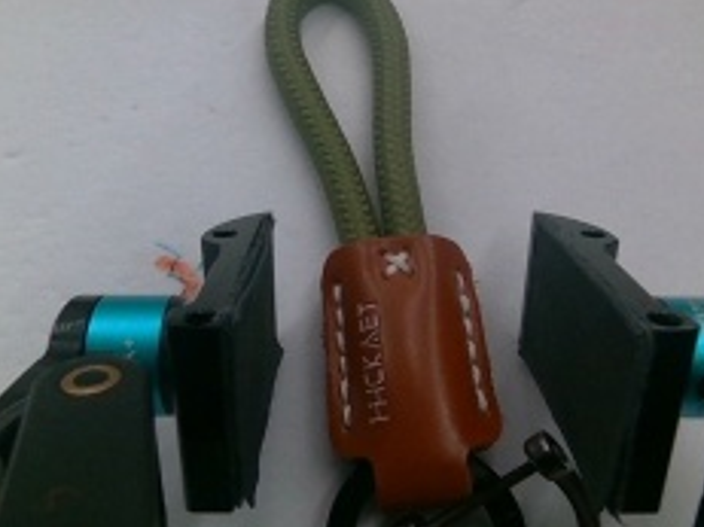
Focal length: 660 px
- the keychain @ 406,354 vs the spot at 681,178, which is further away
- The spot at 681,178 sits farther back.
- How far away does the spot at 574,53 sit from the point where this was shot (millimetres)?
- About 139 millimetres from the camera.
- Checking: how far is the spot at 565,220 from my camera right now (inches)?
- I'd say 3.7 inches.
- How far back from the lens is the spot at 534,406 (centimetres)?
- Roughly 10.9 centimetres from the viewpoint.
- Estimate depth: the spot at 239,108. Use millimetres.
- Close to 132 millimetres.
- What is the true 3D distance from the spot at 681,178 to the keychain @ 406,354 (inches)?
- They're about 2.7 inches apart.
